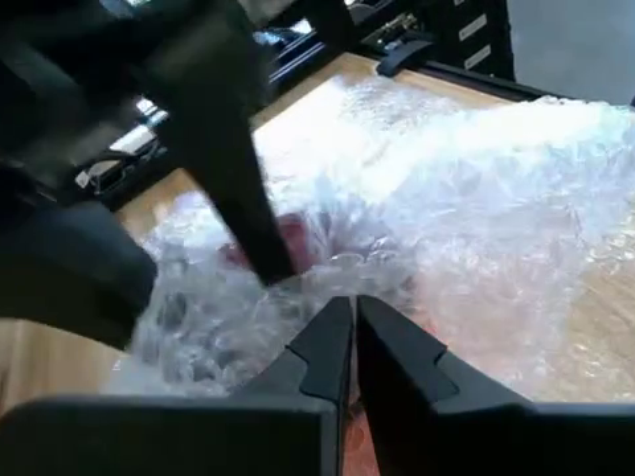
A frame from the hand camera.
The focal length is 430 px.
How far off is point (x=85, y=377) from whoever took this picture (centimeters)? A rough figure will do. Format: JSON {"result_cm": 29}
How far off is point (x=217, y=134) from whoever took this picture (centimeters)? A rough figure will do. Format: JSON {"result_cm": 10}
How far off is point (x=279, y=381) from whoever took this picture (centimeters)? A rough figure will do. Format: JSON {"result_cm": 6}
How far off is point (x=97, y=388) from whoever took this picture (centimeters)? A rough figure will do. Format: JSON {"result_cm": 27}
How far off is point (x=379, y=86) from whoever took this picture (centimeters)? A rough figure will do. Format: JSON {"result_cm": 37}
